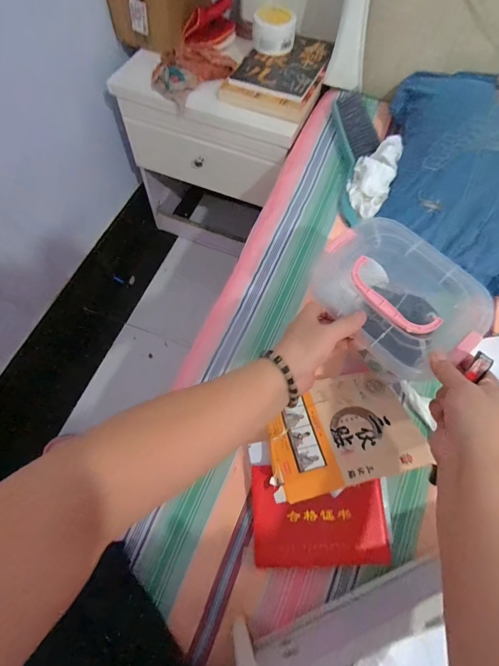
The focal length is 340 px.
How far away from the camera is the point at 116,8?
781 mm

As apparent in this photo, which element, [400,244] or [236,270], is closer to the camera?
[400,244]

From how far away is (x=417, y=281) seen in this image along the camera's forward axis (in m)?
0.41

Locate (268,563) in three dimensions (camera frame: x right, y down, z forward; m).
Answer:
(0.022, 0.269, 0.404)

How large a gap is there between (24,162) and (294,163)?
2.015 feet

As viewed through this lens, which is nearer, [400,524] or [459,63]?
[400,524]

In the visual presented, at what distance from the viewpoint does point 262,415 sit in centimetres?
31.2

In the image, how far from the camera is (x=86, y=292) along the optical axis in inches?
40.08

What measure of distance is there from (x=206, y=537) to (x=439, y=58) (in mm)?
917

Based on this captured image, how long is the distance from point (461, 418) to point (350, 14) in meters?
0.82

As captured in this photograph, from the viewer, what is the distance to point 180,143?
83.9 cm

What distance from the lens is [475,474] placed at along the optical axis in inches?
10.85

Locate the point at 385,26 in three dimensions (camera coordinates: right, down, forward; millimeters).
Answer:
(269, -607, 683)

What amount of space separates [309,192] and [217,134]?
1.007 feet

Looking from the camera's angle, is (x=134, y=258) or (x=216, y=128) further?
(x=134, y=258)

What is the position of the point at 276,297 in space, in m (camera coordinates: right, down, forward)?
(0.045, -0.060, 0.576)

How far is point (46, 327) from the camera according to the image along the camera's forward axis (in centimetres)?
92.9

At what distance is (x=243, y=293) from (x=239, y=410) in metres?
0.32

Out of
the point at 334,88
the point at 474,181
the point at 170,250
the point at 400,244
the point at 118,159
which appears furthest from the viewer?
the point at 170,250

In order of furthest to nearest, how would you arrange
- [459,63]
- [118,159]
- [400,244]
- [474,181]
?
[118,159]
[459,63]
[474,181]
[400,244]

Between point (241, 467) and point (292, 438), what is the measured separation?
0.08m

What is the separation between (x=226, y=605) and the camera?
39.6 centimetres

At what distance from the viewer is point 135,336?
3.417ft
